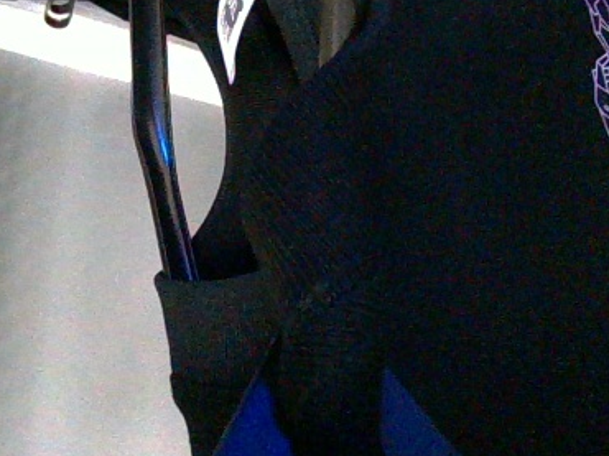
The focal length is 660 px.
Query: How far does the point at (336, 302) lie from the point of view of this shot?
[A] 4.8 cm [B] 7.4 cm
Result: B
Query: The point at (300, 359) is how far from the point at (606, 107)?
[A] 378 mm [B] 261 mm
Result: B
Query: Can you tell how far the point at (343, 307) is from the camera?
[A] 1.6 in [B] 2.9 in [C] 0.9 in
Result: B
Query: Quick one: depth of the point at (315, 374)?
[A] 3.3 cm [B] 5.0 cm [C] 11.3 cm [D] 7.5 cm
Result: D
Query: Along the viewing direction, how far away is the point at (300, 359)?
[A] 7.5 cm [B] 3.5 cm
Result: A
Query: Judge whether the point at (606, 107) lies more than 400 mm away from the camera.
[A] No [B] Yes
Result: A
